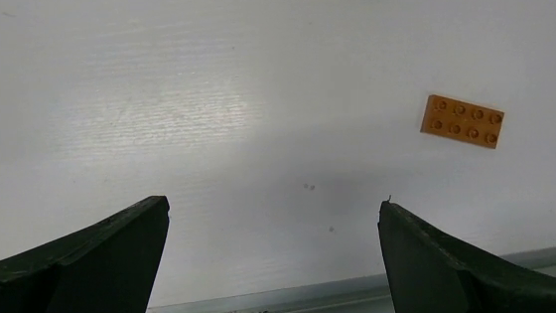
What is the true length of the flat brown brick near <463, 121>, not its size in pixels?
6.6 centimeters

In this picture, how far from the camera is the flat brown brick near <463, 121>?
31.9 centimeters

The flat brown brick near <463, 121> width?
3.2 centimeters

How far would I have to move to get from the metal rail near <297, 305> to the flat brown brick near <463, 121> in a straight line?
20.8 centimeters

